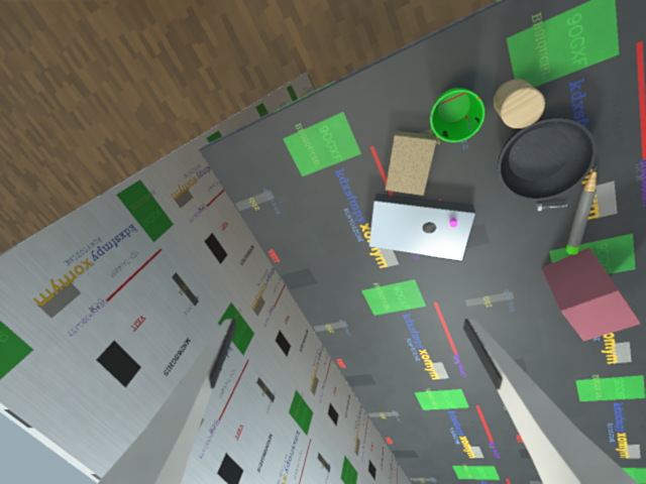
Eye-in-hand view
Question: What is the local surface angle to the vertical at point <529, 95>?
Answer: approx. 89°

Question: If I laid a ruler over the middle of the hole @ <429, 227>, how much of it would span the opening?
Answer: approx. 1.8 cm

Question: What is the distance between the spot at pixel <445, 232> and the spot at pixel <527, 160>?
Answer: approx. 12.6 cm

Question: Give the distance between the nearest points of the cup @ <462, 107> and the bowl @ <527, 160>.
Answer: approx. 4.2 cm

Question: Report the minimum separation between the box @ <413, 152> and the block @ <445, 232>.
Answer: approx. 1.4 cm

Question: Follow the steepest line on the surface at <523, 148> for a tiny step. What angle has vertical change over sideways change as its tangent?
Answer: approx. 0°

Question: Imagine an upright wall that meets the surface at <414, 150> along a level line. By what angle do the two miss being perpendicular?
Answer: approx. 0°

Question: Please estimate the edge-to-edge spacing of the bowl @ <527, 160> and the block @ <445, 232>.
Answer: approx. 4.6 cm

